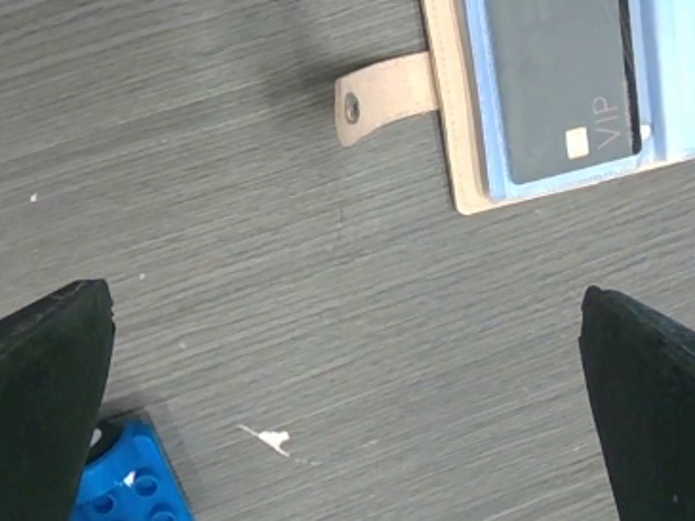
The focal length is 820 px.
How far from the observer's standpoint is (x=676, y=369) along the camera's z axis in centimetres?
10.5

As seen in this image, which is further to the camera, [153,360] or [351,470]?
[351,470]

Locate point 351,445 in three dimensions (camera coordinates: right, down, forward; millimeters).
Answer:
(2, 73, 334)

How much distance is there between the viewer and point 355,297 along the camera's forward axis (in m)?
0.314

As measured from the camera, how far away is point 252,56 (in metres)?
0.278

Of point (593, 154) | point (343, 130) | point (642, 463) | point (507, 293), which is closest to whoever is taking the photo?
point (642, 463)

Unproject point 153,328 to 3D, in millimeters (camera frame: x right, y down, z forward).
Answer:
(-70, 24, 302)

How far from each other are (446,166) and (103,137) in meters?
0.123

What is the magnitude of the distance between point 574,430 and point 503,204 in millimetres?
109

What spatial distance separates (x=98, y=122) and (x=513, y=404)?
0.197 meters

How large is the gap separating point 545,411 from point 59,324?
26.1cm

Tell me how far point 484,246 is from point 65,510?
21.6 centimetres

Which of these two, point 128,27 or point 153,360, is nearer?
point 128,27

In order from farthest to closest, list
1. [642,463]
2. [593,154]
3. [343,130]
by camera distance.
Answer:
[593,154] → [343,130] → [642,463]

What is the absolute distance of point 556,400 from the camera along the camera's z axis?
0.347 metres

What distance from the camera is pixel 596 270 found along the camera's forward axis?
13.06 inches

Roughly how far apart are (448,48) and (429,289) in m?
0.092

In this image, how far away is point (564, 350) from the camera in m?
0.340

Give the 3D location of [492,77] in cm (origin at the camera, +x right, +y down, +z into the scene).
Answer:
(5.2, -6.6, 28.9)

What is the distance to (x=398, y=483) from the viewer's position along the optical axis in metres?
0.344

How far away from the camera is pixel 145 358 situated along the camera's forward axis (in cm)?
30.5

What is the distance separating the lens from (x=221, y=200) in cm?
29.2
